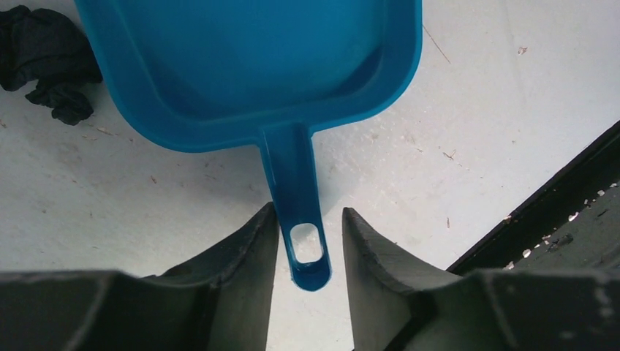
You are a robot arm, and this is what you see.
**Question:** Horizontal alignment with the moulded plastic dustpan requires moving which way, left or right?
**Answer:** left

**Question:** Horizontal alignment with the black scrap @ (46, 51) requires moving which way, left or right?
**Answer:** left

**Question:** From the tips of the fingers, how far is it to the dustpan handle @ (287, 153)? Give it in cm. Round it.
**Answer:** 3

**Question:** How far does the arm still need to advance before the fingertips are even with the moulded plastic dustpan? Give it in cm. Round it.
**Answer:** 4

**Question:** Would moving the gripper 1 cm in its pointing direction leave it still before the black scrap @ (46, 51)? (Y/N)
**Answer:** Y

